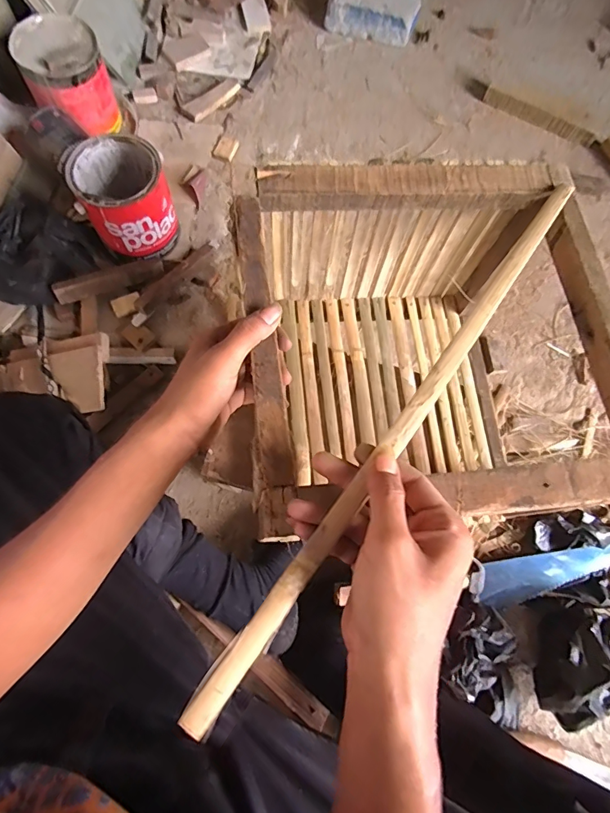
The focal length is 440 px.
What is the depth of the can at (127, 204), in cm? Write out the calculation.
Opposite edges: (100, 136), (147, 258)
True span ~ 23.2 cm
Span in the image = sqrt((147 - 100)**2 + (258 - 136)**2) = 131 px
Distance = focal length * true span / span in the image = 440 * 23.2 / 131 = 77.9 cm
